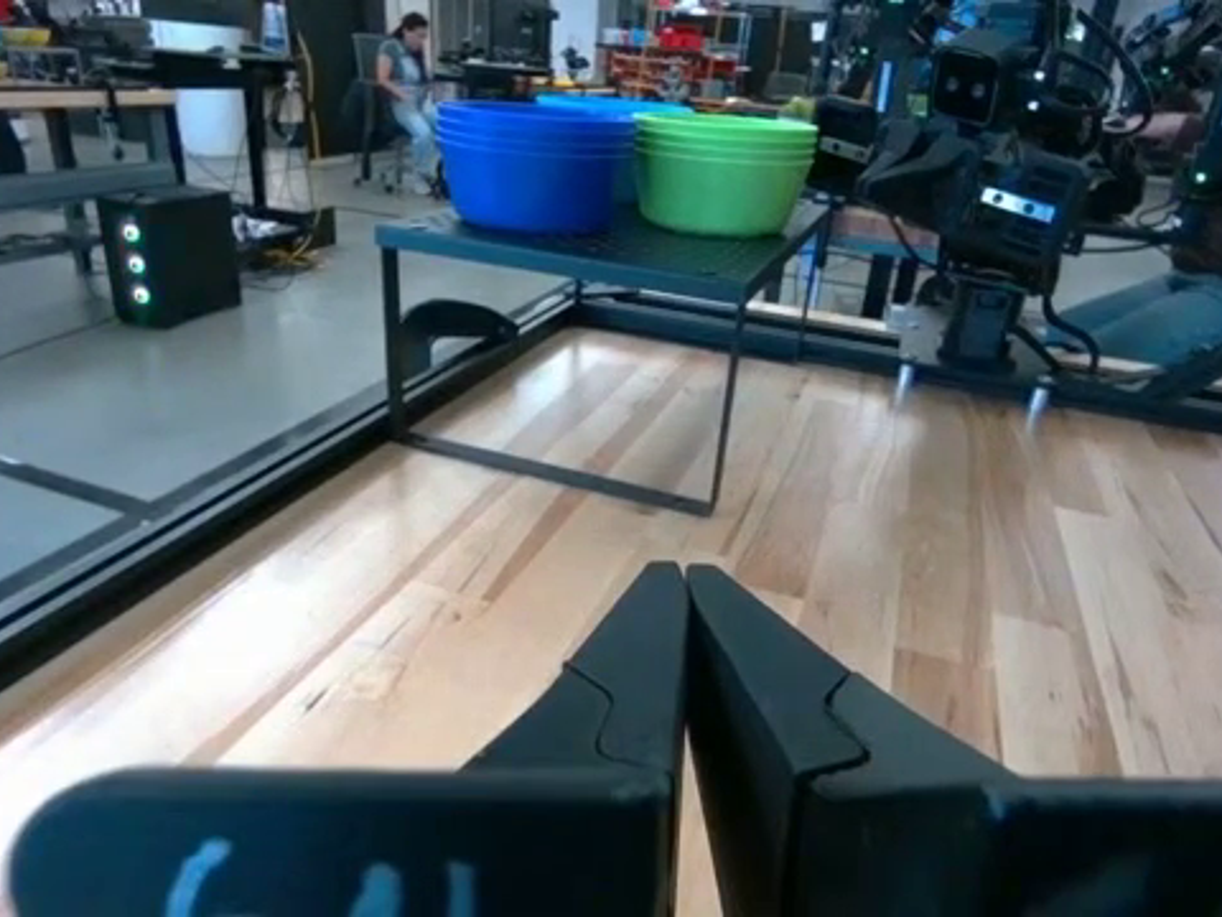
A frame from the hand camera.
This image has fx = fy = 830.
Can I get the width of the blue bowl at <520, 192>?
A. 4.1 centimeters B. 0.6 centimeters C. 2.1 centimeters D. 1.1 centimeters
A. 4.1 centimeters
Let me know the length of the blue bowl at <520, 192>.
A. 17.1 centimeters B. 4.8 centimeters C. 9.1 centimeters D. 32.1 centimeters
C. 9.1 centimeters
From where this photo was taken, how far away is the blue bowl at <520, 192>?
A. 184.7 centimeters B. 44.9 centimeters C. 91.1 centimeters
B. 44.9 centimeters
